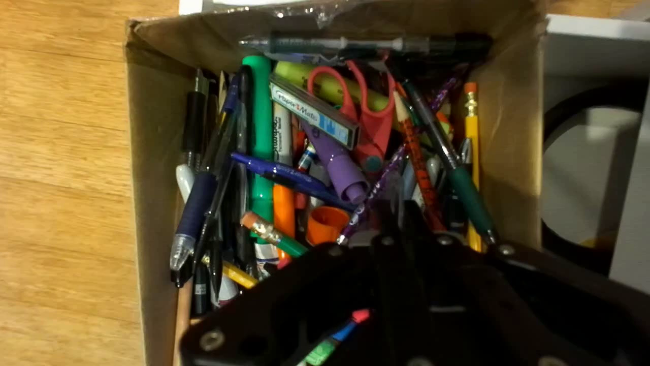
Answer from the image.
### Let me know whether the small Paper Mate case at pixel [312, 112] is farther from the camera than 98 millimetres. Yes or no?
yes

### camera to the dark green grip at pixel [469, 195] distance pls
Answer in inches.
8.1 inches

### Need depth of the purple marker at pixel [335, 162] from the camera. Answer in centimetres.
21.6 centimetres

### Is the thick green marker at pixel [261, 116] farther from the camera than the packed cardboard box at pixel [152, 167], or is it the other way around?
the thick green marker

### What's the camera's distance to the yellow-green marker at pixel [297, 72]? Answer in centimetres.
22.9 centimetres

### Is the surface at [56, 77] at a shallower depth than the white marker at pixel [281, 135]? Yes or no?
no

